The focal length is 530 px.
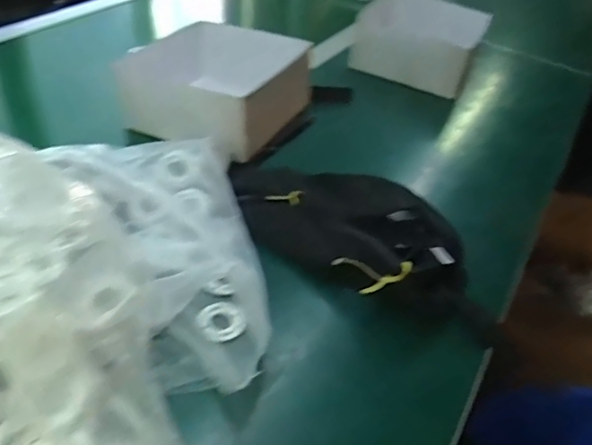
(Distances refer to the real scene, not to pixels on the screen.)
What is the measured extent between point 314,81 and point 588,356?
100.0 centimetres

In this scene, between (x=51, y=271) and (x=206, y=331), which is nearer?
(x=51, y=271)

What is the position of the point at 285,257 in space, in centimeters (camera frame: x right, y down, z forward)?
(-1.2, 4.1, 60.6)

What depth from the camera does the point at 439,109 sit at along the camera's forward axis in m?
0.93

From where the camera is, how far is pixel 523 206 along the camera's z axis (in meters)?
0.78

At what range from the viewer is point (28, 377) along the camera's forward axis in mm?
411

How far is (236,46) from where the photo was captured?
2.745 ft

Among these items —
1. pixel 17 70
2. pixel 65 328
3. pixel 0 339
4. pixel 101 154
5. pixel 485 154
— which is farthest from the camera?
pixel 17 70

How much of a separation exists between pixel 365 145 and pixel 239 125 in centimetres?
40.0

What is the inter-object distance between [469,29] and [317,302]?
672mm

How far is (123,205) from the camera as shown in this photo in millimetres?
594

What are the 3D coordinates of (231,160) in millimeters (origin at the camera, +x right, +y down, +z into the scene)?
(-83, -81, 684)

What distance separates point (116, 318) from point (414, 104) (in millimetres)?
684

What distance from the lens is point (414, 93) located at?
93.6 centimetres

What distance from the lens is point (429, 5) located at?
1.10m

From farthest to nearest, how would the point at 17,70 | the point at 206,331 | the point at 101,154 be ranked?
the point at 17,70, the point at 101,154, the point at 206,331

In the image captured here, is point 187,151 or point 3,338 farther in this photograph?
point 187,151

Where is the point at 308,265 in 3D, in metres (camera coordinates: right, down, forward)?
(0.013, 0.047, 0.587)

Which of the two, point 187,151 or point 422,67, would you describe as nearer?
point 187,151

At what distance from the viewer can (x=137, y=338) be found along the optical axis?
0.44 metres

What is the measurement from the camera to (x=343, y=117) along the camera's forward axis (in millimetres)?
1009

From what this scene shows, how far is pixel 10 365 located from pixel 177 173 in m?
0.28

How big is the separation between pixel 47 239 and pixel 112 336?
0.327 ft
